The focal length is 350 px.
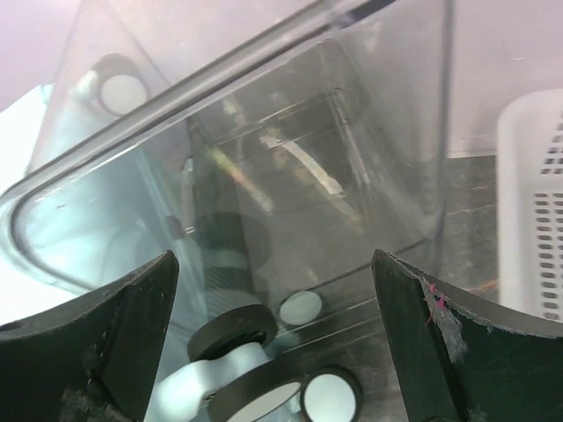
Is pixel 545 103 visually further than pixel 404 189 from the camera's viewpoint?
No

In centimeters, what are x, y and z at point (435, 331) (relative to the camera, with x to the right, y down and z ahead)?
(4.2, 3.2, 9.1)

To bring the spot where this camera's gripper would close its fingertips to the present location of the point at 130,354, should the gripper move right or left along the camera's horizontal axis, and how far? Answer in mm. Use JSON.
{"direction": "left", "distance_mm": 42}

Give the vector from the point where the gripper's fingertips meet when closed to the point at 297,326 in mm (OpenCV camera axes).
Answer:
(22, 109, 239)

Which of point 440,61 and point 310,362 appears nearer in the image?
point 440,61

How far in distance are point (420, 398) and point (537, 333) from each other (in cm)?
5.3

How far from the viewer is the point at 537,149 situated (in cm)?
32.2

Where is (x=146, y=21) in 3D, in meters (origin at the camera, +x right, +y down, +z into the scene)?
(-0.129, -0.184, 0.329)

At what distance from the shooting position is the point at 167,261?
0.136m

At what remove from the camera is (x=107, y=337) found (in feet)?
0.288

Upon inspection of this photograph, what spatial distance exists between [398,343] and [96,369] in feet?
0.307

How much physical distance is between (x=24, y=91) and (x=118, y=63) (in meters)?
0.180

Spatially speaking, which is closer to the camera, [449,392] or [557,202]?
[449,392]

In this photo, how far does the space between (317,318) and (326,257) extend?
71 mm

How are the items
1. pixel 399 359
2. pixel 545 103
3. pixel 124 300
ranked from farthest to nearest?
pixel 545 103
pixel 399 359
pixel 124 300

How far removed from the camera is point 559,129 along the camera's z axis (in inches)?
12.08

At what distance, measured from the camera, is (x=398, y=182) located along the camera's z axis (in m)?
0.418

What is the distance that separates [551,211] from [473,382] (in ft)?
1.158

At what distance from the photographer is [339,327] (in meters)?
0.372

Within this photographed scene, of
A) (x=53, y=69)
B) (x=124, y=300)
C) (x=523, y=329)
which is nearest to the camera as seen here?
(x=523, y=329)

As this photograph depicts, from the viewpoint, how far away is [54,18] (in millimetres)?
343

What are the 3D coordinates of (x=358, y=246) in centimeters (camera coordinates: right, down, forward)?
(9.2, 4.0, 40.2)

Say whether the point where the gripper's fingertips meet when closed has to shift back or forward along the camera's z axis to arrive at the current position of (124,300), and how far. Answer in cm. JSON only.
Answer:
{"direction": "back", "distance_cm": 5.1}

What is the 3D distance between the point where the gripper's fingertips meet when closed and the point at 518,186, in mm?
234

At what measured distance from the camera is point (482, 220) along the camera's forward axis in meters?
0.367

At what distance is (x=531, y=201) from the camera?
0.347m

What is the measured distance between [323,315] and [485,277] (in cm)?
17.1
